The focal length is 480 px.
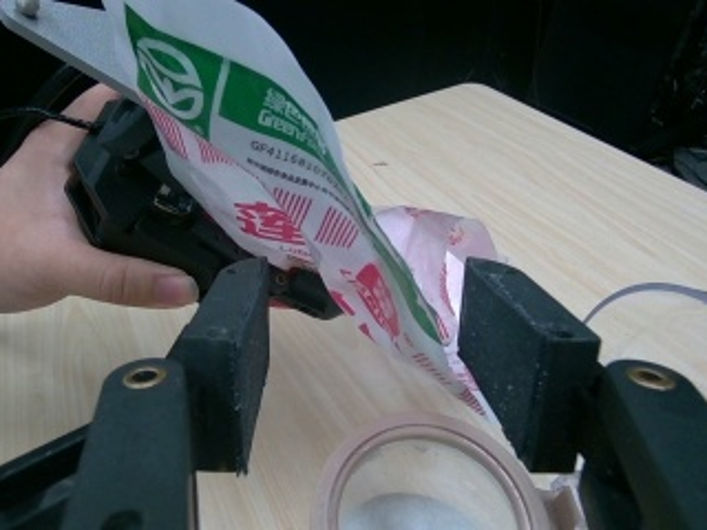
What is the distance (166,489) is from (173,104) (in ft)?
0.250

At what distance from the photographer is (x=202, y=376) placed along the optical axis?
6.9 cm

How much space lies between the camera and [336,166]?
9.9 cm

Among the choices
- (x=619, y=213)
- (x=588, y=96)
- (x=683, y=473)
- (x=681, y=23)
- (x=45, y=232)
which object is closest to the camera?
(x=683, y=473)

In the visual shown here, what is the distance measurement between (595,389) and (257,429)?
0.245 m

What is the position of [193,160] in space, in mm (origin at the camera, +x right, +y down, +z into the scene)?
(-45, -30, 133)

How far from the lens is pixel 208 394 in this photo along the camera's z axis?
2.73 inches

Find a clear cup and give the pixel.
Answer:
(431, 473)

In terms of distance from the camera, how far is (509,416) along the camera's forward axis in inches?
3.24

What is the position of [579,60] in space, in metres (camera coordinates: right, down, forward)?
(0.647, -0.586, 1.408)

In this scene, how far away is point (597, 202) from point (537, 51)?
119.9 cm

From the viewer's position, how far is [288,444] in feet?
0.910

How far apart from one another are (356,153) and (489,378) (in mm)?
449

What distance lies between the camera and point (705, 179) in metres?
1.510

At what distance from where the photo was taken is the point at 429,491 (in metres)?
0.182

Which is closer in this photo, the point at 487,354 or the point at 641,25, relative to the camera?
the point at 487,354

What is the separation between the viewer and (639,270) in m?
0.377

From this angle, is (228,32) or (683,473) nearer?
(683,473)
